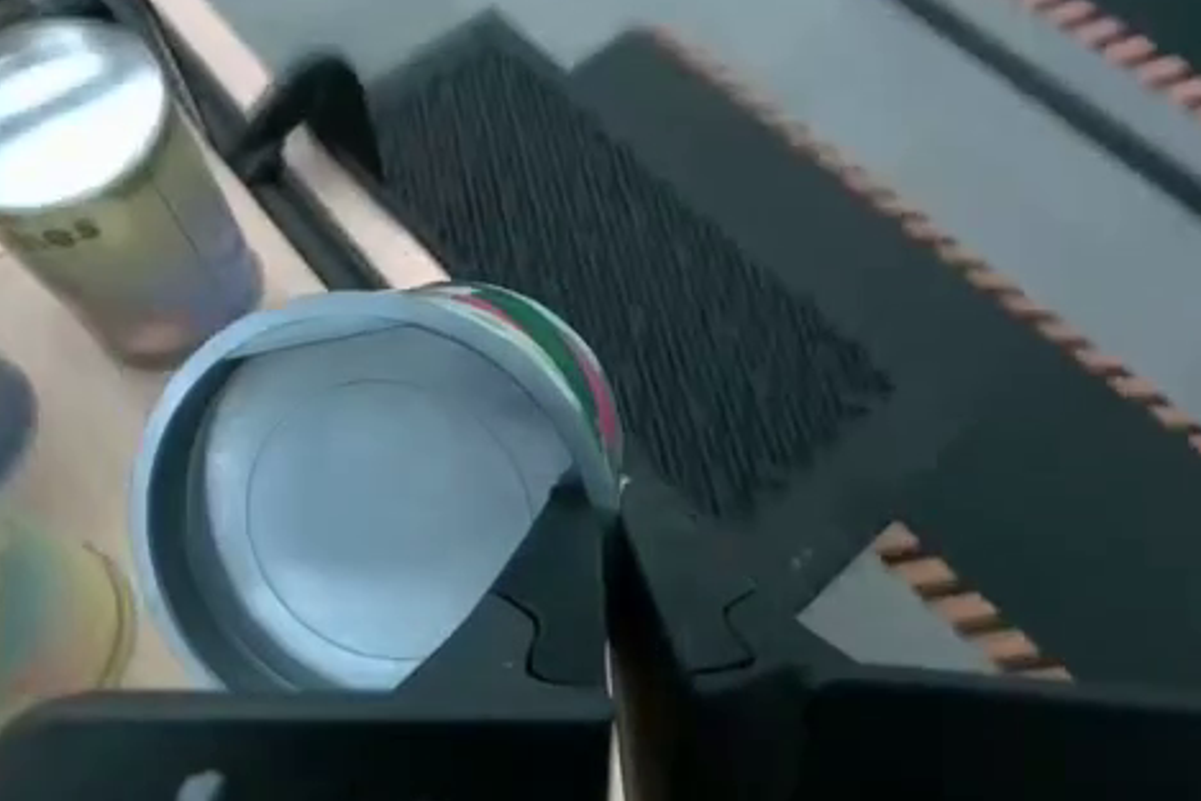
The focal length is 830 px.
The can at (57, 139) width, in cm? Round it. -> Roughly 6 cm.
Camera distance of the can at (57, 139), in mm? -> Roughly 228 mm.
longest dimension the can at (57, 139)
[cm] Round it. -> Roughly 11 cm.
